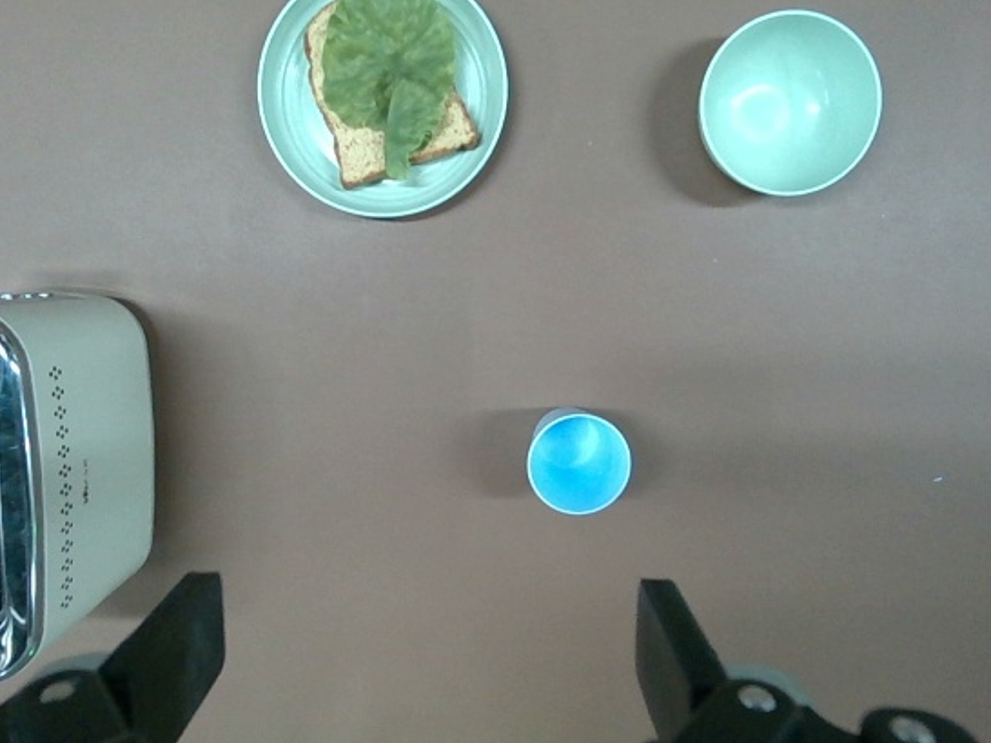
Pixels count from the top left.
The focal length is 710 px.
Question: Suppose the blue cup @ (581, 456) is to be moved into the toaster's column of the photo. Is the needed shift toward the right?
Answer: no

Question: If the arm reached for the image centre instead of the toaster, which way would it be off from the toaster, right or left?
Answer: right

